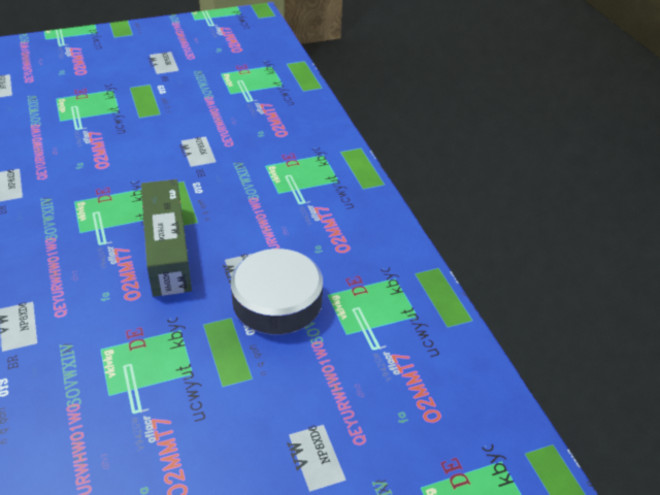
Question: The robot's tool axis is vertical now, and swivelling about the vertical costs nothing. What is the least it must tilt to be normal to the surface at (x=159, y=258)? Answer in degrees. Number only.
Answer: 1

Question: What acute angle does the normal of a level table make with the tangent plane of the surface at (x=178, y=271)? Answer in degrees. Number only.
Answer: 0

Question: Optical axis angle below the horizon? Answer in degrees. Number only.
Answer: 43

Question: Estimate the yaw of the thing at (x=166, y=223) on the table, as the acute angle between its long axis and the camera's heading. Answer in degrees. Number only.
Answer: 14

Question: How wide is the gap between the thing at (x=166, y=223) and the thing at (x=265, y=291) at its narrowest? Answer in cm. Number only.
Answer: 4.1

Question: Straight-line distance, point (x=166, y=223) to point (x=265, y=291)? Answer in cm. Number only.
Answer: 13.0

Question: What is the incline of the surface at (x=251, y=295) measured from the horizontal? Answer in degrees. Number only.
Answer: 1

